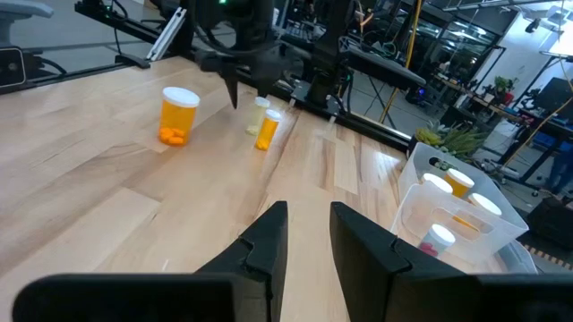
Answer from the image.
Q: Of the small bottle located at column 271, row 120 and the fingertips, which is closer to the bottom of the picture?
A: the fingertips
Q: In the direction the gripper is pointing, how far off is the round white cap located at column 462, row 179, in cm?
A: 28.9
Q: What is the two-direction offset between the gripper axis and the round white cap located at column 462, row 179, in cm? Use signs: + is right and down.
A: (25.0, 11.6)
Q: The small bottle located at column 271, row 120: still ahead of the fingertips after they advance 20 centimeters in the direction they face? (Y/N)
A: Y
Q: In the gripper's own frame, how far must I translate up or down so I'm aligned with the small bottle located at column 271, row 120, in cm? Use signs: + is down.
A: 4.2
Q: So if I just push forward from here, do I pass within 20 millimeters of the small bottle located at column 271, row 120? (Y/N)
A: N
